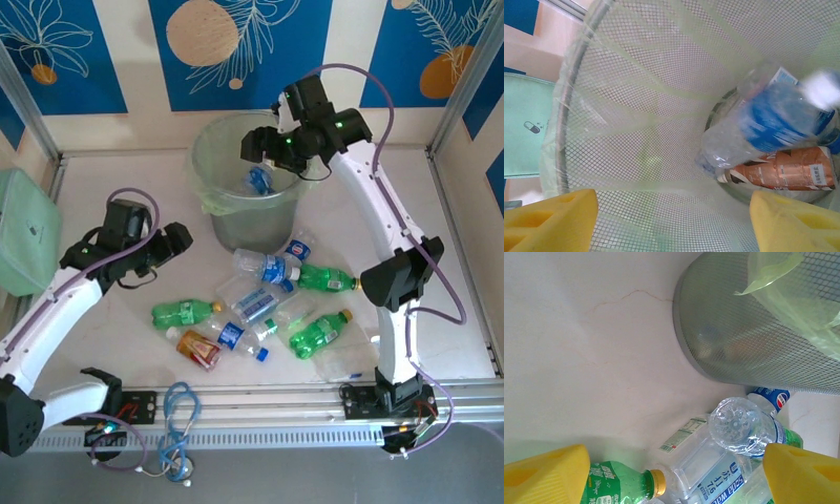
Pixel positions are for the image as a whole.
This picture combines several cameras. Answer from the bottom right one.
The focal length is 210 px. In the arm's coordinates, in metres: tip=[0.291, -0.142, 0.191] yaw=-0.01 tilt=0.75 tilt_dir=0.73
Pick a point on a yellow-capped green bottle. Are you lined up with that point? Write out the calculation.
Yellow-capped green bottle: at (619, 483)
Where the gripper would land if lowered straight down: (590, 412)
Error right in the picture ≈ 0.016 m
Error up in the picture ≈ -0.066 m
Picture right, in the arm's axes = (cos(yaw), sin(yaw)) = (cos(-0.01), sin(-0.01)) = (1.000, -0.010)
Picture up, in the arm's axes = (-sin(yaw), cos(yaw)) = (0.010, 1.000)
Move = error right * picture right + error up * picture up = 0.016 * (1.000, -0.010) + (-0.066) * (0.010, 1.000) = (0.015, -0.066) m
New position = tip + move = (0.291, -0.142) + (0.015, -0.066) = (0.306, -0.208) m
Length of the move = sqrt(0.015^2 + (-0.066)^2) = 0.068 m
Lined up (within 0.02 m)? 0.068 >= 0.02, so no
